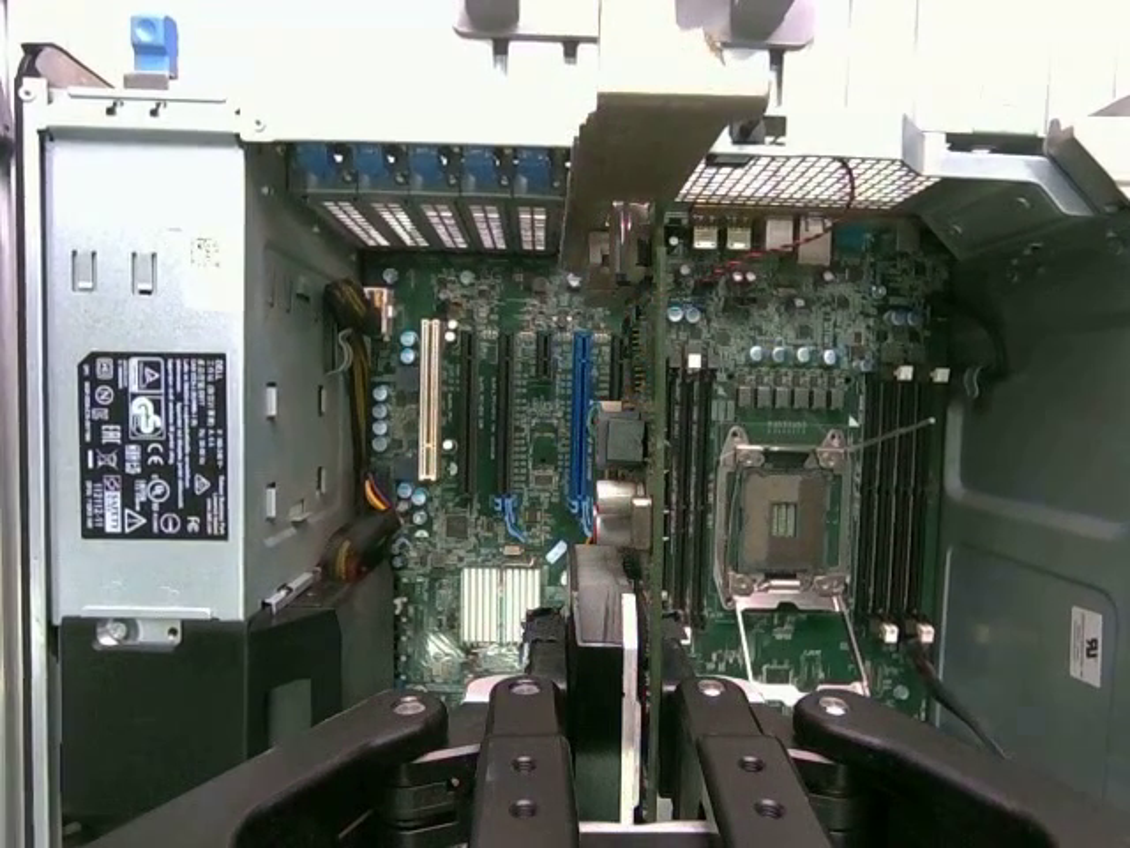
Give the position of the open CPU socket in the camera frame (x right, y down, z forward), in inches.
(4.7, 2.0, 15.3)
Can you work out the 3D position of the silver power supply relative to the camera? Please use x right, y down, z forward and give the numbers in inches.
(-5.5, 0.1, 9.3)
